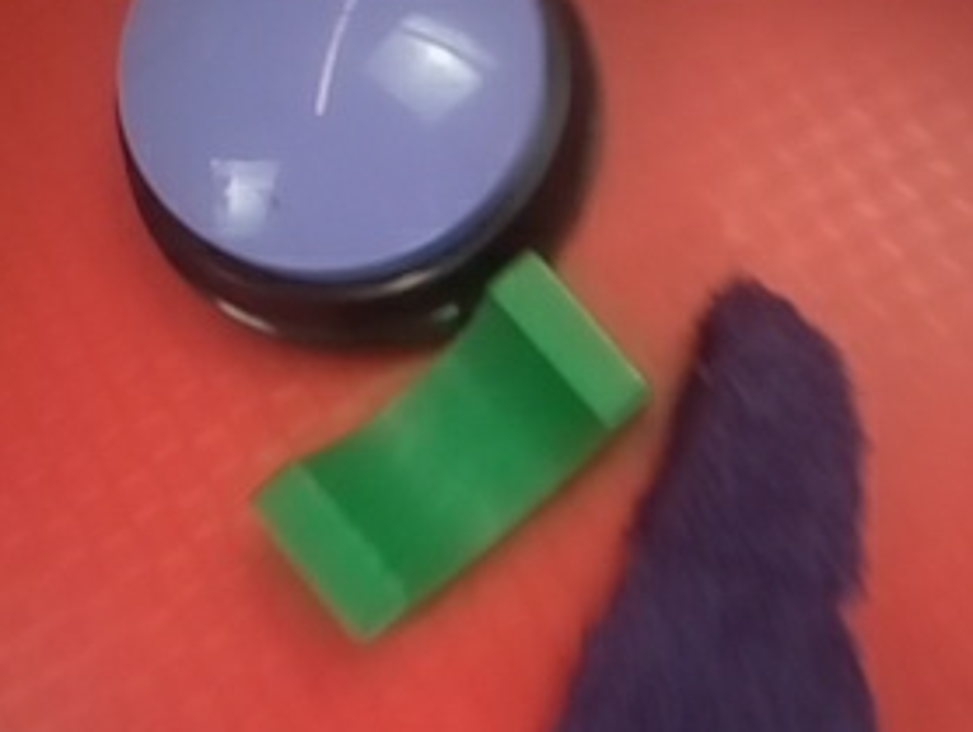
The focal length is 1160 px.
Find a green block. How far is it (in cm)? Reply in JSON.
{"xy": [404, 502], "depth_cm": 19.3}
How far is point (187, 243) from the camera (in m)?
0.188
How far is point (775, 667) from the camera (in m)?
0.195
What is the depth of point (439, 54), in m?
0.187
